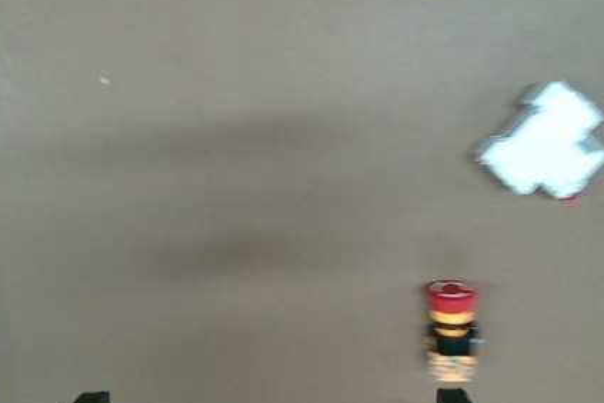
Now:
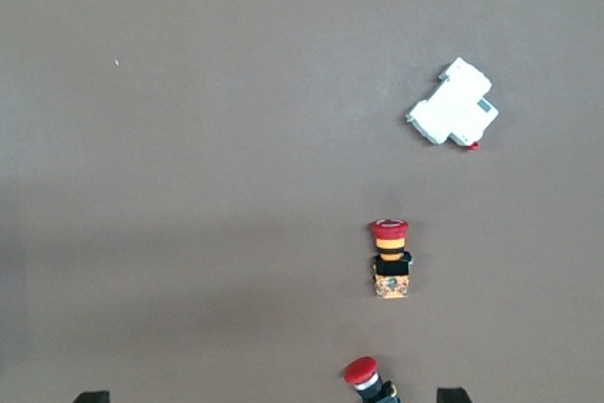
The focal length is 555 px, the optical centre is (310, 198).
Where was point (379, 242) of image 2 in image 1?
[437, 314]
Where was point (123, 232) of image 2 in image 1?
[120, 287]
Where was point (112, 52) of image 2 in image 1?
[96, 66]
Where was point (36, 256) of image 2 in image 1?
[19, 312]
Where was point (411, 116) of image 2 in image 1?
[487, 159]
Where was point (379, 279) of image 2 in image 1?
[435, 357]
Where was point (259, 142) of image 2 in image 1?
[285, 182]
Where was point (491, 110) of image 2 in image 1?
[598, 152]
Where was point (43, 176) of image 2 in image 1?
[21, 219]
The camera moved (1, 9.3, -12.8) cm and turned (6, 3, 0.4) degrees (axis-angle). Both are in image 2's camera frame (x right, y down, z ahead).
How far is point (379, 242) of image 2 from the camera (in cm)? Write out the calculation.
Match in image 1: (437, 314)
Lens distortion: small
Without the rotation = (437, 314) rotated by (-6, -3, -0.4) degrees = (411, 374)
Disparity in y = 374 − 242 = 132 px
Pixels from centre = 374 − 198 = 176 px
Depth = (focal length × move down − pixels from centre × move ahead) / disparity = (555 × 9.3 − 176 × (-12.8)) / 132 = (5161.5 − (-2252.8)) / 132 = 7414.3 / 132 = 56.2 cm
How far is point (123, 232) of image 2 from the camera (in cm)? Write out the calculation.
Match in image 1: (120, 287)
Lens distortion: small
Without the rotation = (120, 287) rotated by (-6, -3, -0.4) degrees = (83, 352)
Disparity in y = 352 − 232 = 120 px
Pixels from centre = 352 − 198 = 154 px
Depth = (focal length × move down − pixels from centre × move ahead) / disparity = (555 × 9.3 − 154 × (-12.8)) / 120 = (5161.5 − (-1971.2)) / 120 = 7132.7 / 120 = 59.4 cm
